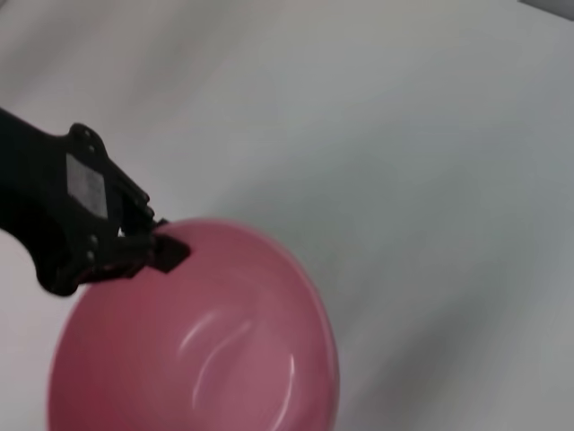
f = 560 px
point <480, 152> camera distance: 29.7 cm.
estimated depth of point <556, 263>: 27.1 cm.
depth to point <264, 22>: 36.3 cm.
